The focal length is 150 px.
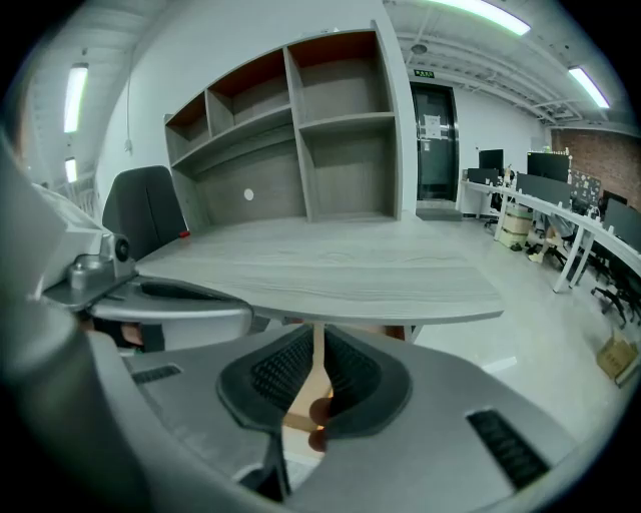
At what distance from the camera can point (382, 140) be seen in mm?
388

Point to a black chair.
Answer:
[146,210]

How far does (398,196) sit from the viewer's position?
36.7 centimetres

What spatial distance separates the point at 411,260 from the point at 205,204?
2.918 feet

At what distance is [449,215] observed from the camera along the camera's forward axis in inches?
88.83

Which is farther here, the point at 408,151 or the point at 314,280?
the point at 408,151

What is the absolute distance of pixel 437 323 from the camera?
117 mm

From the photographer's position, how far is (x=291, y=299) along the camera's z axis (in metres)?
0.17

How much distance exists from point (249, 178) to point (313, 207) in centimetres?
32.1

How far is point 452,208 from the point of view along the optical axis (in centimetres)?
240.7

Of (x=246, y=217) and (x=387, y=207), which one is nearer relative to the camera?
(x=387, y=207)

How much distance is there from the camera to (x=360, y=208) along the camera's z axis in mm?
506

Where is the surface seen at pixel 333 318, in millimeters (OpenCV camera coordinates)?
(13, 65, 143)

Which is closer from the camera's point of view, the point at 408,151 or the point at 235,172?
the point at 408,151

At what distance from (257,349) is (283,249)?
247 mm

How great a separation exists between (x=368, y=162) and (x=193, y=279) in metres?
0.56

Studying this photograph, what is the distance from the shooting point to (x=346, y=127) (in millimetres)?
353

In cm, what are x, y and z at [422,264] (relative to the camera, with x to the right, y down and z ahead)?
(14.8, 1.7, 19.3)
